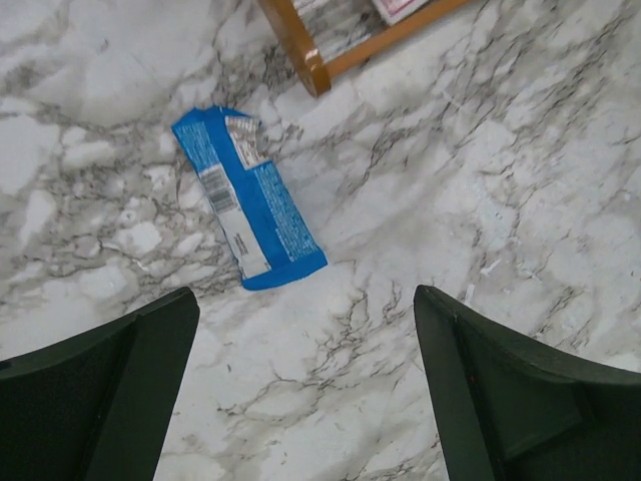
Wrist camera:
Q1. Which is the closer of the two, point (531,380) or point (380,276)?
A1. Point (531,380) is in front.

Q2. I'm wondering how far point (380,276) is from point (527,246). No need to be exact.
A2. They're about 5 inches apart.

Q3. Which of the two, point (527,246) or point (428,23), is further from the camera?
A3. It's point (527,246).

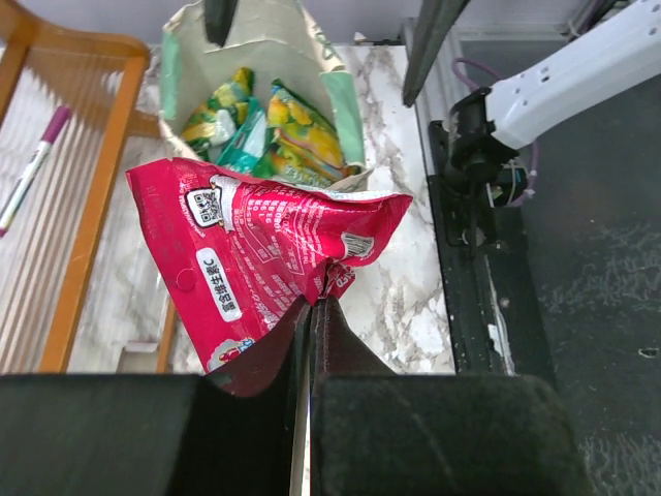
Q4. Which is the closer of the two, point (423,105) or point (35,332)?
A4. Point (35,332) is in front.

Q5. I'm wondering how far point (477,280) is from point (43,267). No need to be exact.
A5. They're about 19 inches apart.

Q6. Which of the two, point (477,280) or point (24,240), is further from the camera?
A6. It's point (477,280).

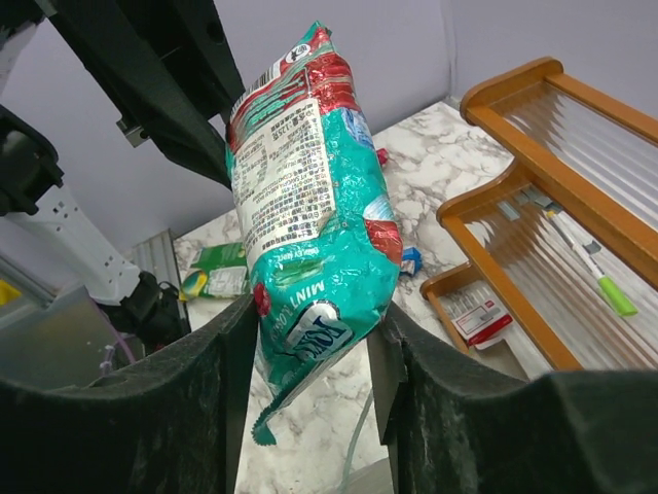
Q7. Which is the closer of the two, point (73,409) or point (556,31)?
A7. Point (73,409) is in front.

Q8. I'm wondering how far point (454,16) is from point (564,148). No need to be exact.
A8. They're about 26 inches apart.

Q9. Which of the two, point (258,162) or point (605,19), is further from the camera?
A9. It's point (605,19).

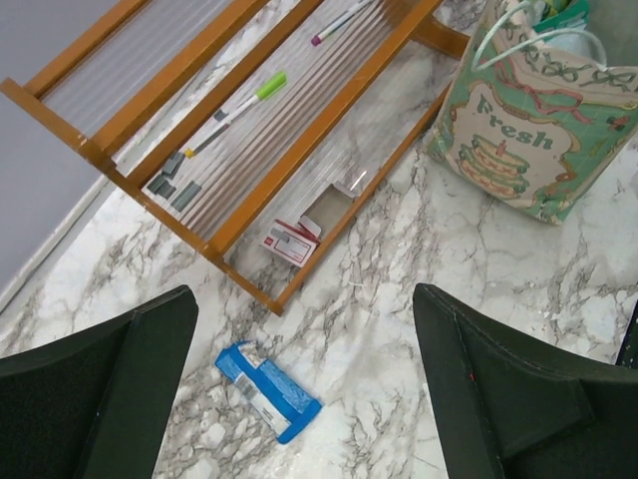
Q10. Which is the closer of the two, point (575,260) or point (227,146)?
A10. Point (227,146) is in front.

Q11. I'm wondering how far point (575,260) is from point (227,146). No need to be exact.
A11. They're about 17 inches apart.

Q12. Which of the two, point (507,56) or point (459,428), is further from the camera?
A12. It's point (507,56).

